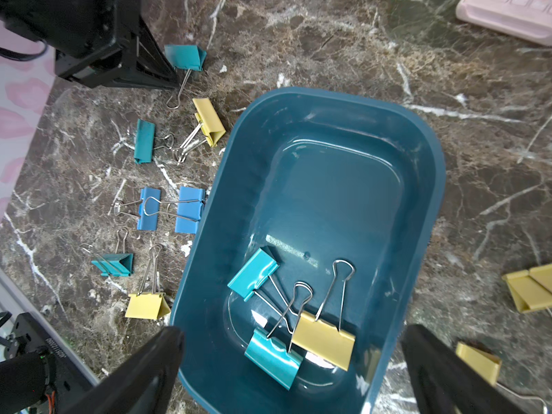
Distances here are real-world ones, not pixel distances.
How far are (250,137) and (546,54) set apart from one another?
0.824 ft

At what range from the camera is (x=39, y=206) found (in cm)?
42.1

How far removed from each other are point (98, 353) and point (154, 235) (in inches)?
6.73

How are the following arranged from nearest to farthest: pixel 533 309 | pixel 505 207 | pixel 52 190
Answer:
pixel 533 309 → pixel 505 207 → pixel 52 190

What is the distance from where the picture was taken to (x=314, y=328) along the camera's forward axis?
205 mm

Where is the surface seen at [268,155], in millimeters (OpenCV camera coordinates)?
(-7, -50, 241)

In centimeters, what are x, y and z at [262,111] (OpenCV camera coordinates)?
(-1.1, -7.7, 20.2)

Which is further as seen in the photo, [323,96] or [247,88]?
[247,88]

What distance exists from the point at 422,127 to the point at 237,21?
276 mm

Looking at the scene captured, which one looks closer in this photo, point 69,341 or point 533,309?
point 533,309

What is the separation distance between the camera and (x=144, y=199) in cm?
30.2

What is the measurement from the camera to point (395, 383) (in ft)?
0.619

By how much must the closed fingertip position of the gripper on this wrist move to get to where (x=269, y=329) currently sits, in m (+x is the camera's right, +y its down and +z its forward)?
(-0.012, 0.064, 0.138)

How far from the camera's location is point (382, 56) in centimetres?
22.5

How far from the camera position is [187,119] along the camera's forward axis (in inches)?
12.40

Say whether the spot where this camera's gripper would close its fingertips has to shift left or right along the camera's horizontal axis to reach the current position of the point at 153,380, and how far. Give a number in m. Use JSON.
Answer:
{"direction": "left", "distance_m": 0.048}

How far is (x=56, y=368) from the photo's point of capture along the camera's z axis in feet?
1.105

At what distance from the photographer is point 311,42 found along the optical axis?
25.8 cm

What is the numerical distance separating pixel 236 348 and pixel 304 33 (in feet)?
1.071

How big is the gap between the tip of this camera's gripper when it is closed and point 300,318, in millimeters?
128

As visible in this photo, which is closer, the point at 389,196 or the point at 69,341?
the point at 389,196

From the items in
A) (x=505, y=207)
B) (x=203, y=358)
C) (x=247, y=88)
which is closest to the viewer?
(x=505, y=207)

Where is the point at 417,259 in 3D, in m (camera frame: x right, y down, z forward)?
(0.088, 0.030, 0.137)

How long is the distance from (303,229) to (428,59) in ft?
0.625

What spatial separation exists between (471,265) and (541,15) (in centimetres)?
18.7

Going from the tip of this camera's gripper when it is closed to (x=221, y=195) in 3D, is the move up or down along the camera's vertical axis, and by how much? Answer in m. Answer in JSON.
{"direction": "up", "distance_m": 0.061}

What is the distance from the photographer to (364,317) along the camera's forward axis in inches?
7.80
